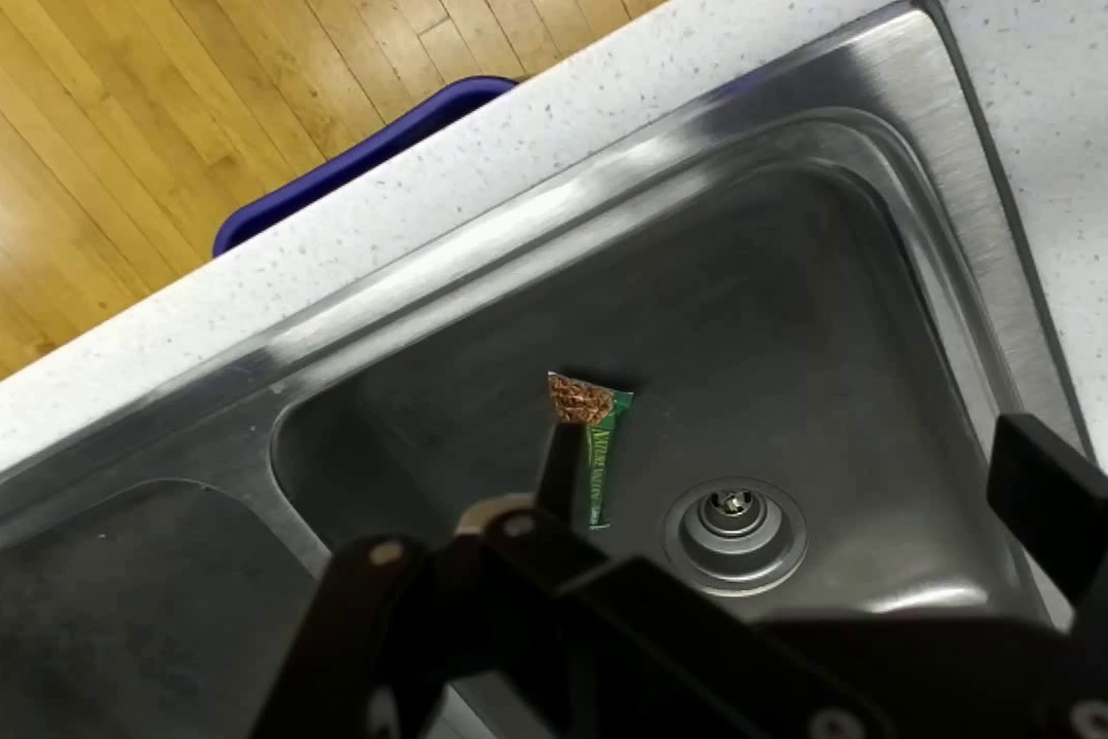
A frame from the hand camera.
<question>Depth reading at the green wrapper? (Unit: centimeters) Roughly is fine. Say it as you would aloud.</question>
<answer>fifty-two centimetres</answer>
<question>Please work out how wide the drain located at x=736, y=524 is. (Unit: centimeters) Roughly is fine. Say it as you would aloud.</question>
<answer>eleven centimetres</answer>
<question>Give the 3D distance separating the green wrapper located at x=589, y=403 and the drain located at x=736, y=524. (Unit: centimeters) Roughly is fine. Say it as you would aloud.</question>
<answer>seventeen centimetres</answer>
